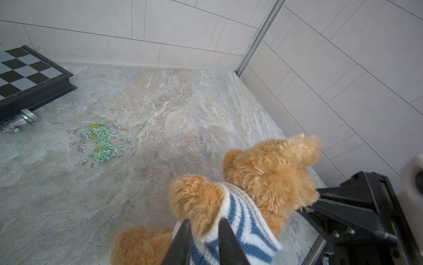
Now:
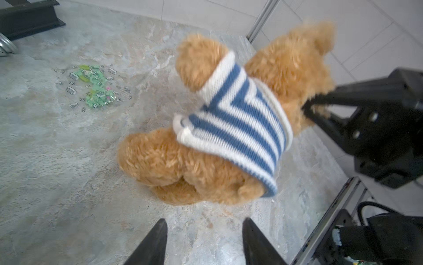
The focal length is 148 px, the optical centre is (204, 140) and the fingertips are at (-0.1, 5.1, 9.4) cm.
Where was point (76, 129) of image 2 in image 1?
[85, 184]
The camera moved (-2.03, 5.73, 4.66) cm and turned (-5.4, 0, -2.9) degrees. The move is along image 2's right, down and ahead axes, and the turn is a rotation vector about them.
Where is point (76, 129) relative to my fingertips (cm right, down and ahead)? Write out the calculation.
In image 1: (85, 184)
Lens distortion: small, but non-square pixels can throw off triangulation
Depth ≈ 24.3 cm
Right of the camera = (x − centre x) × depth ÷ focal length = (76 − 204) × 24.3 ÷ 148 = -21.0 cm
Down from the camera = (y − centre y) × depth ÷ focal length = (129 − 140) × 24.3 ÷ 148 = -1.8 cm
From the fingertips = (right, down, depth) − fingertips = (-21.0, -1.8, 24.3) − (-0.1, 5.1, 9.4) = (-20.9, -6.9, 14.9) cm
Between the fingers? no
